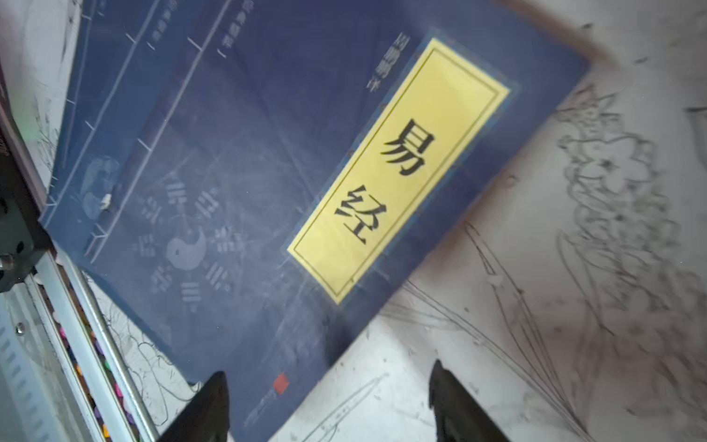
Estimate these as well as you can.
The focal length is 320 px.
Question: camera to pixel (3, 251) distance pls
Answer: 8.6 inches

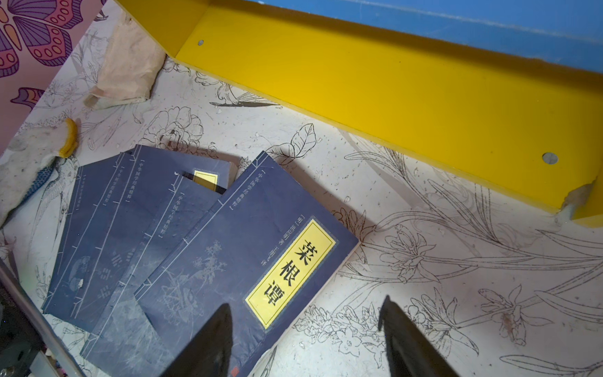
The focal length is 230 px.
Question: camera to pixel (444, 169) distance pls
Answer: 8.4 inches

